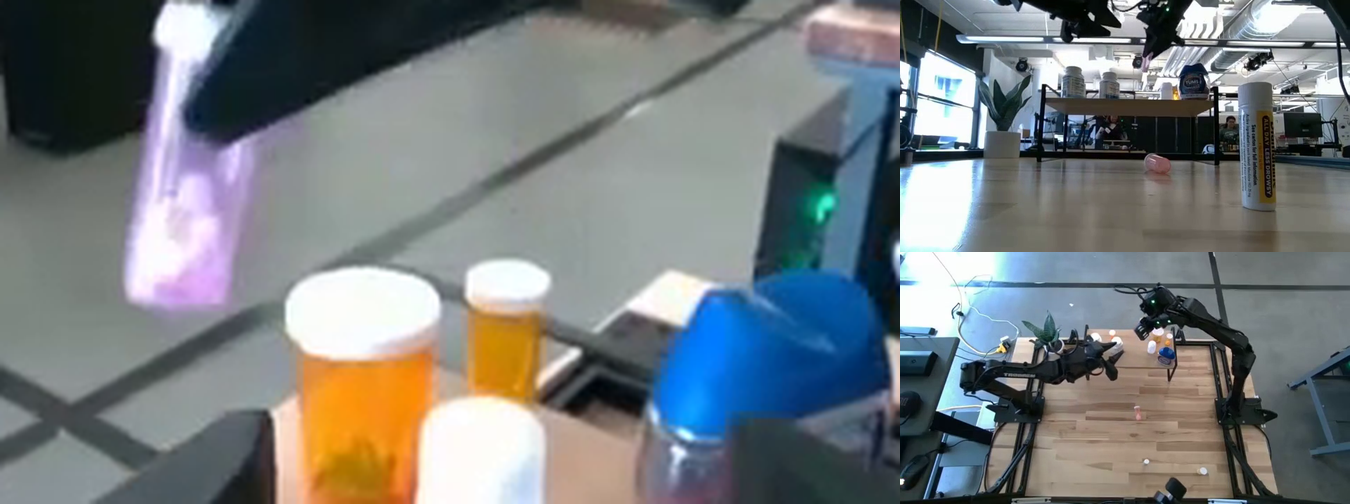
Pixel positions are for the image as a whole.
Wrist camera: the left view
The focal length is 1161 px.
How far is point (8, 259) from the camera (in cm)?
261.2
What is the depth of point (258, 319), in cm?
240.1
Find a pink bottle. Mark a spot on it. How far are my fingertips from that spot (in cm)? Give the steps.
Where the fingertips would meet: at (526, 473), depth ≈ 11.0 cm
Pink bottle: at (177, 215), depth ≈ 24.2 cm
Forward = object depth - fingertip depth = 24.2 - 11.0 = 13.2 cm
Right of the fingertips ≈ -6.1 cm
Down from the fingertips ≈ -3.0 cm
Distance = sqrt(forward^2 + right^2 + down^2) = sqrt(13.2^2 + (-6.1)^2 + (-3.0)^2) = 14.8 cm
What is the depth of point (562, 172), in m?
3.129
